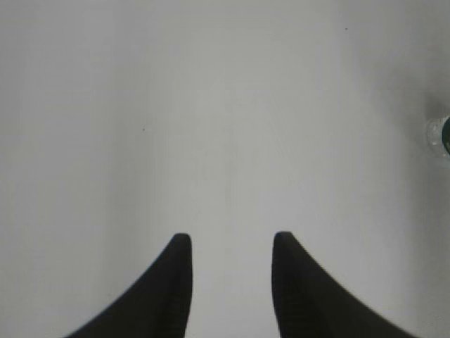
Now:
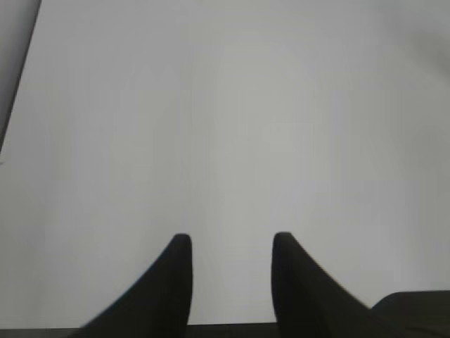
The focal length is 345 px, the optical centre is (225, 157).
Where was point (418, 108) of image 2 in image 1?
[357, 171]
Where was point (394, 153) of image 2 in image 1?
[324, 227]
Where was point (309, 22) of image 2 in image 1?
[249, 50]
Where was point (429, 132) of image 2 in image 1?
[364, 202]
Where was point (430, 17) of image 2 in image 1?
[392, 45]
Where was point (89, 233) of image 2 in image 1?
[15, 324]
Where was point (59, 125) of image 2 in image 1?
out of view
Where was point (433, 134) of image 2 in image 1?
[367, 203]
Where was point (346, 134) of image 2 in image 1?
[279, 205]
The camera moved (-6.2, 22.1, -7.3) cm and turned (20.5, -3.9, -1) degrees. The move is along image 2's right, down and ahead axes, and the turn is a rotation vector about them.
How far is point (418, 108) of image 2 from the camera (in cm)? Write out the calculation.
Same point in image 1: (357, 171)
Lens distortion: small
Without the rotation = (357, 171) rotated by (-20.5, 3.9, 1) degrees = (396, 308)
Shift in y = 308 − 108 = 200 px
Pixels from centre = 308 − 157 = 151 px
Depth = (focal length × move down − pixels from centre × move ahead) ÷ shift = (345 × 22.1 − 151 × (-7.3)) ÷ 200 = (7624.5 − (-1102.3)) ÷ 200 = 8726.8 ÷ 200 = 43.6 cm
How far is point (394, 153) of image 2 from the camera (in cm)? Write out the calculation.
Same point in image 1: (324, 227)
Lens distortion: small
Without the rotation = (324, 227) rotated by (-20.5, 3.9, 1) degrees = (366, 379)
Shift in y = 379 − 153 = 226 px
Pixels from centre = 379 − 157 = 222 px
Depth = (focal length × move down − pixels from centre × move ahead) ÷ shift = (345 × 22.1 − 222 × (-7.3)) ÷ 226 = (7624.5 − (-1620.6)) ÷ 226 = 9245.1 ÷ 226 = 40.9 cm
